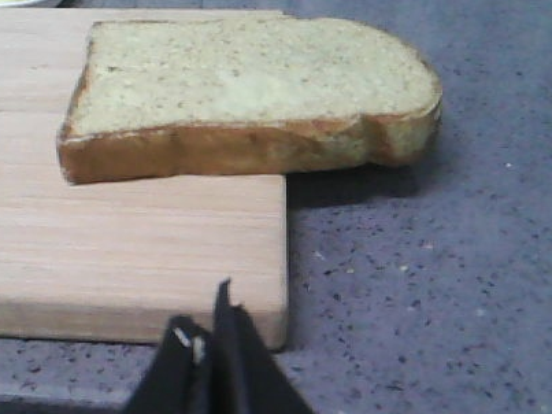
How much approach distance remains between the fingertips and the bread, in centimetres? Leave out the unit. -> 15.3
Does reaching the bread mean moving the hand left or right? -> right
